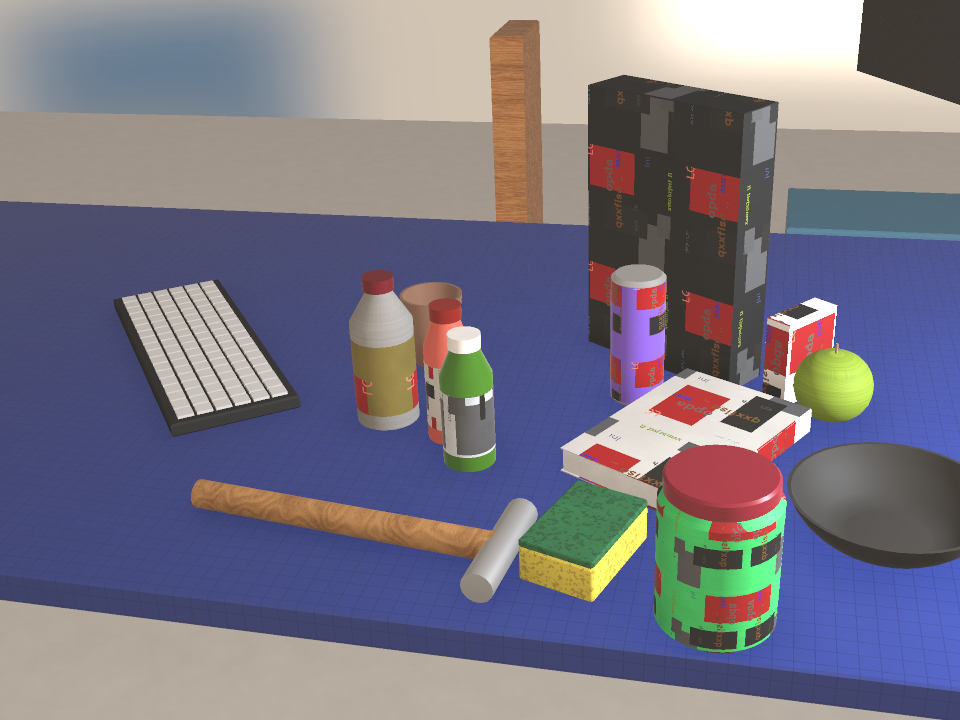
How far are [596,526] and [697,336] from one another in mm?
337

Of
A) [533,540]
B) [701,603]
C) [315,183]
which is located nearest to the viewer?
[701,603]

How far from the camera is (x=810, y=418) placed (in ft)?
3.682

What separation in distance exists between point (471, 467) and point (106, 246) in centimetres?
81.6

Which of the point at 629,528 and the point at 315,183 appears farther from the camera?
the point at 315,183

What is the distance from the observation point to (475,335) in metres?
1.049

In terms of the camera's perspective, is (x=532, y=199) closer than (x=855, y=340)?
No

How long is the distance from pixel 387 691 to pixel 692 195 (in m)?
1.302

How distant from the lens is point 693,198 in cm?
115.1

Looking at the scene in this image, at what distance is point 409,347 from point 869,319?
0.547m

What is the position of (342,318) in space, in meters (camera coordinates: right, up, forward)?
(-0.162, 0.049, 1.410)

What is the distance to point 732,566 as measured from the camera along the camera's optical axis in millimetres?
812

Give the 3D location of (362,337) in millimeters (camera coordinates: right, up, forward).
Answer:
(-110, 21, 1125)

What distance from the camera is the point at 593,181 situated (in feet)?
4.067

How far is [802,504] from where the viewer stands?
97.5 centimetres

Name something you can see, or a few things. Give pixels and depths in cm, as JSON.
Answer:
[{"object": "bottle", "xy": [383, 356], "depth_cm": 112.9}, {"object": "jar", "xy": [719, 548], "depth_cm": 80.6}]

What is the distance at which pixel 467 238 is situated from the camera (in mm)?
1637

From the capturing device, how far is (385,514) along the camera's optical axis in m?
0.985
